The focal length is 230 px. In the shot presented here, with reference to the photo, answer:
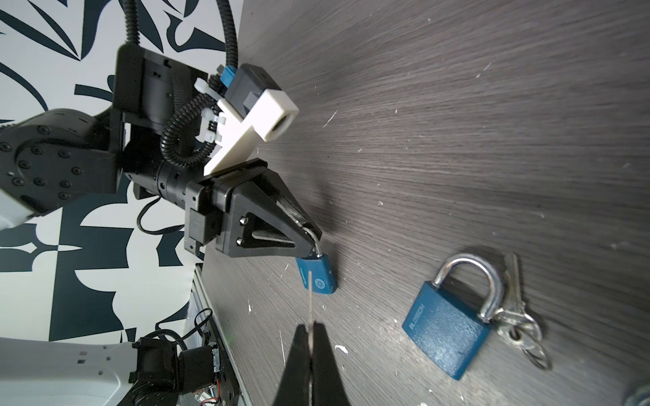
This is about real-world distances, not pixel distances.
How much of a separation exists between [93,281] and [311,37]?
705 millimetres

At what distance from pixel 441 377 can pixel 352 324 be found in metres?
0.07

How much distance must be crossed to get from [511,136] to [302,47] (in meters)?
0.28

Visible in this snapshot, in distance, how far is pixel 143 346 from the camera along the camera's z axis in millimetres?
355

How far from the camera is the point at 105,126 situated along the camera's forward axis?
210 mm

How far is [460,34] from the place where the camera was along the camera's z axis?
152mm

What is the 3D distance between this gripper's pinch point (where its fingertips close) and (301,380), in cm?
3.0

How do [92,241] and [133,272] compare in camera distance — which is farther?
[133,272]

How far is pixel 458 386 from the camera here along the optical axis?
0.13 meters

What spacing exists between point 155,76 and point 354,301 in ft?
0.80

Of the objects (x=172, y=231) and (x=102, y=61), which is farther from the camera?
(x=172, y=231)

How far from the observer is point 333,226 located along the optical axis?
0.23 metres

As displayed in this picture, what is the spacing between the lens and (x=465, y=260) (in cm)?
12.9

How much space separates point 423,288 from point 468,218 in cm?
4.8

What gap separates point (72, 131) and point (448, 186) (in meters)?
0.28

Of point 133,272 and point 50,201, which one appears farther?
point 133,272

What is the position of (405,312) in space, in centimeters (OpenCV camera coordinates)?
(6.8, 7.2, 16.2)

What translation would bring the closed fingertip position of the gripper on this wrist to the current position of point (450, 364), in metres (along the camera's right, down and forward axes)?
(0.079, 0.032, 0.031)

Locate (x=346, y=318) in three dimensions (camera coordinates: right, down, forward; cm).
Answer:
(3.2, 9.5, 20.4)

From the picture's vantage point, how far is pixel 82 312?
0.56 meters

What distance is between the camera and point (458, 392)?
132 mm

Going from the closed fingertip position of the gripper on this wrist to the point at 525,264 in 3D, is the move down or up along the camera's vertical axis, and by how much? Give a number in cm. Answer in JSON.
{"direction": "up", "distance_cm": 2.2}

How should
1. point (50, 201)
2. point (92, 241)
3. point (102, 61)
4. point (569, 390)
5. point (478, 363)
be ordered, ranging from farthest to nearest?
point (92, 241)
point (102, 61)
point (50, 201)
point (478, 363)
point (569, 390)

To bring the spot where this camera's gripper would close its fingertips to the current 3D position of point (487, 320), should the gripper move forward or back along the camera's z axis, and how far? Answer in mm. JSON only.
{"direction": "forward", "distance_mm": 26}

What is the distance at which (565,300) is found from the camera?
0.340 ft

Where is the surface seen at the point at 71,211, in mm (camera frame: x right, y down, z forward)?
(-533, 12, 509)

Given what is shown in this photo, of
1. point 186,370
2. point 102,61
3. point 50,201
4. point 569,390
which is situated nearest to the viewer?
point 569,390
